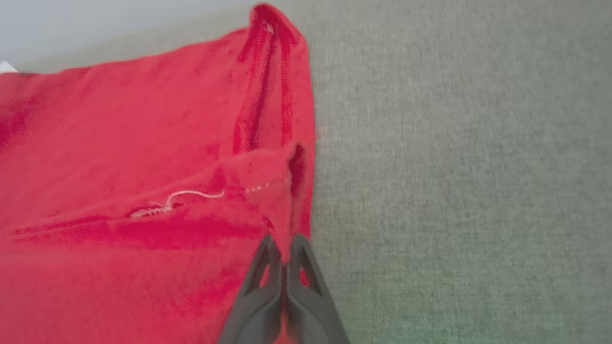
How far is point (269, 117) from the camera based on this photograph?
0.637 ft

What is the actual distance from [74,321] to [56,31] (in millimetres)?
483

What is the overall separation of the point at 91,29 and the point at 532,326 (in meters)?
0.566

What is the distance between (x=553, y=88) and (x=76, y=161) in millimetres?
269

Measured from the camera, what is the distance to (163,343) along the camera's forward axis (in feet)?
0.436

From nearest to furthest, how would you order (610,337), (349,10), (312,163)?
(610,337)
(312,163)
(349,10)

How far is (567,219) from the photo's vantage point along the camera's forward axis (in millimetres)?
137

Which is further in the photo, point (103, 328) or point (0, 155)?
point (0, 155)

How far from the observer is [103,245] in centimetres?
16.2

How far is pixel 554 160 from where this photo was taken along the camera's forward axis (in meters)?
0.151

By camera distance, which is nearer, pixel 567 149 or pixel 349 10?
pixel 567 149

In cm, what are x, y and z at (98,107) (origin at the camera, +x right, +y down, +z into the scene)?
(-14.4, -4.5, 22.6)

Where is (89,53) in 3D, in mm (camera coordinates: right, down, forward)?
(-200, -110, 300)

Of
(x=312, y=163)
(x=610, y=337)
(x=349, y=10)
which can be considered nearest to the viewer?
(x=610, y=337)

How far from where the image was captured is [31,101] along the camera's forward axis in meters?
0.237

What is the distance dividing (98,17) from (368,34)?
1.345 feet

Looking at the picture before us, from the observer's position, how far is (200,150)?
186 millimetres

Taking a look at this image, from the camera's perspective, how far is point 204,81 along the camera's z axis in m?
0.214

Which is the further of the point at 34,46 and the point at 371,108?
the point at 34,46

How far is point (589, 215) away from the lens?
0.448 ft

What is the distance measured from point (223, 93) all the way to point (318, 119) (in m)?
0.063

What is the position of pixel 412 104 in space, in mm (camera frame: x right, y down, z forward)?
(55, -35, 181)

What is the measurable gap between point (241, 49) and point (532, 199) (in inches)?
7.00
